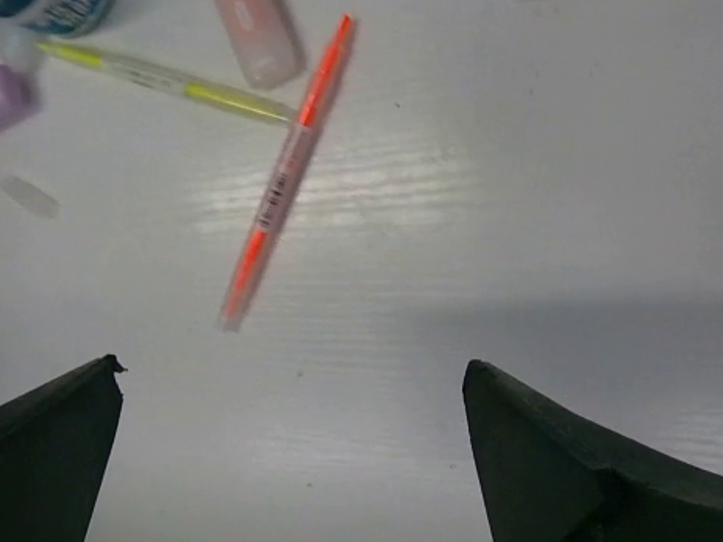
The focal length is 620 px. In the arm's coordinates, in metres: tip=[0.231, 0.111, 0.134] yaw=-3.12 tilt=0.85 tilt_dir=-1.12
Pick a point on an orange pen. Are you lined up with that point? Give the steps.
Orange pen: at (284, 177)
Going straight down, the gripper lands at: (418, 316)
Gap right in the picture ≈ -0.057 m
Gap up in the picture ≈ 0.056 m
Picture right, in the arm's axes = (cos(yaw), sin(yaw)) = (cos(-3.12), sin(-3.12)) = (-1.000, -0.022)
Picture up, in the arm's axes = (-sin(yaw), cos(yaw)) = (0.022, -1.000)
Move = gap right * picture right + gap up * picture up = -0.057 * (-1.000, -0.022) + 0.056 * (0.022, -1.000) = (0.058, -0.055) m
Target = tip + move = (0.231, 0.111) + (0.058, -0.055) = (0.289, 0.056) m
Distance to move = sqrt(0.058^2 + (-0.055)^2) = 0.080 m
Lined up (within 0.02 m)? 0.080 >= 0.02, so no
